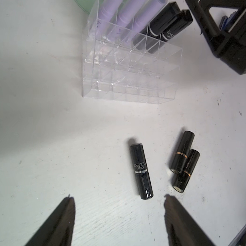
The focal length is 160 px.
**Question:** whats closer to the camera the organizer at 130,77 or the spot at pixel 25,142
Reply in plain English.
**Answer:** I'd say the spot at pixel 25,142.

**Question:** Give me the range from the camera to the spot at pixel 108,164. [mm] Reply in plain English.
**Answer:** Roughly 231mm.

**Question:** Which object lies further away from the lens, the spot at pixel 240,95 or the spot at pixel 4,234? Reply in plain English.
**Answer:** The spot at pixel 240,95 is further away.

**Question:** between the spot at pixel 133,195 and the spot at pixel 0,167 which is further from camera
Reply in plain English.
**Answer:** The spot at pixel 133,195 is the more distant one.

